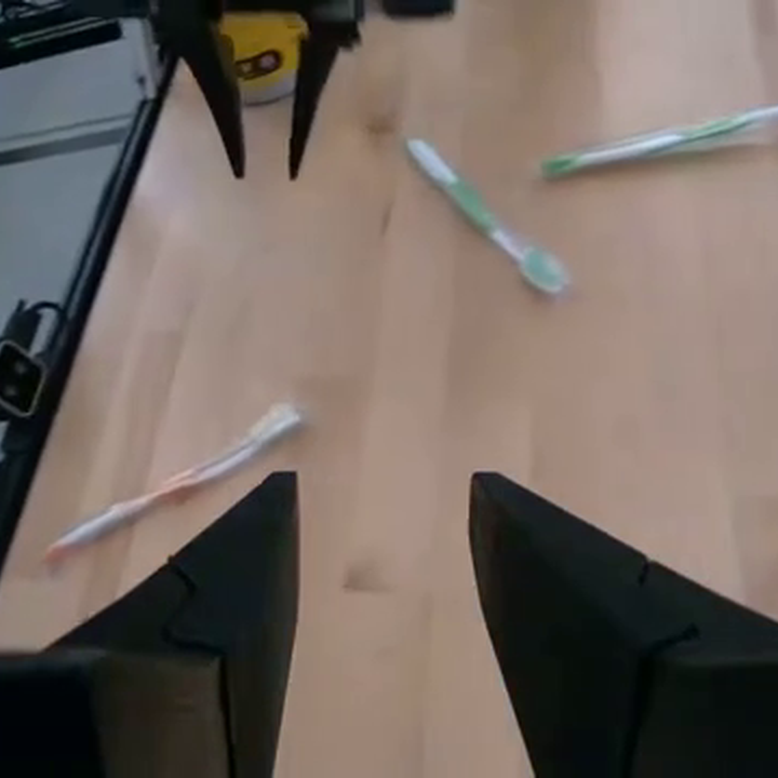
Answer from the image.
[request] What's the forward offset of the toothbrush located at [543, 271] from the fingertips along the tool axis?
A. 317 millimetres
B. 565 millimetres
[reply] A
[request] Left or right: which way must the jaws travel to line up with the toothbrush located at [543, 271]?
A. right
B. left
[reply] A
